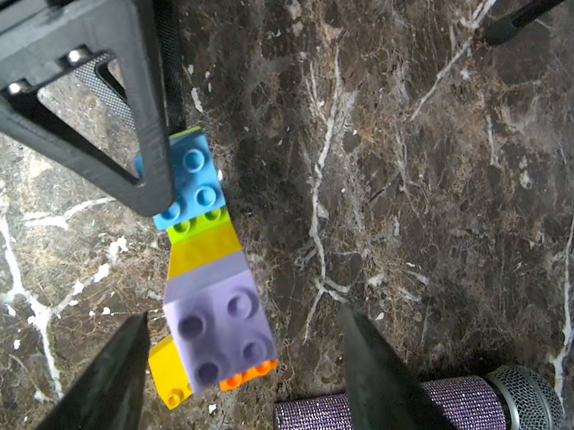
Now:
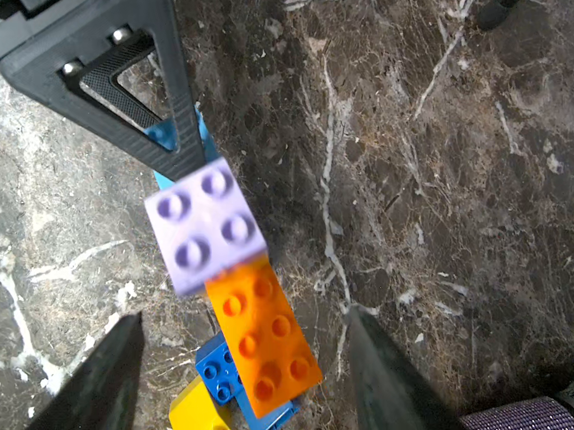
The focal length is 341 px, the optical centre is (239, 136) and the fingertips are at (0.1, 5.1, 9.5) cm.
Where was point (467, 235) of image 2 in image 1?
[438, 233]
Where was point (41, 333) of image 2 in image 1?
[31, 274]
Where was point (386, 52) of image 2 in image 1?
[396, 50]
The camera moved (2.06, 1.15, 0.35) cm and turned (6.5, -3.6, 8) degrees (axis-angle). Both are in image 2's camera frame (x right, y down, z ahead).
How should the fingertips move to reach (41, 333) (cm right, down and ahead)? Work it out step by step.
Same point in image 1: (31, 274)
Lens distortion: small
Corrected for the turn = (31, 274) rotated by (-6.5, 3.6, -8) degrees = (72, 343)
Disparity in x = 72 − 41 = 31 px
Pixels from centre = 72 − 239 = -167 px
Depth = (focal length × move right − pixels from centre × move ahead) / disparity = (341 × 2.06 − (-167) × 0.35) / 31 = (702.46 − (-58.45)) / 31 = 760.91 / 31 = 24.5 cm
Right of the camera ≈ -14.3 cm
Down from the camera ≈ 13.2 cm
Offset = (right, down, depth) − fingertips = (-14.3, 13.2, 24.5) − (0.1, 5.1, 9.5) = (-14.4, 8.1, 15.0) cm
Between the fingers? no
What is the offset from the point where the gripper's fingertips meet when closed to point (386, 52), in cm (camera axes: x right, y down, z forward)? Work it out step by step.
Same point in image 1: (396, 50)
Lens distortion: small, but non-square pixels can throw off triangulation
Estimated depth ≈ 28.2 cm
Right of the camera ≈ 12.1 cm
Down from the camera ≈ -6.5 cm
Offset = (right, down, depth) − fingertips = (12.1, -6.5, 28.2) − (0.1, 5.1, 9.5) = (12.0, -11.6, 18.7) cm
Between the fingers? no
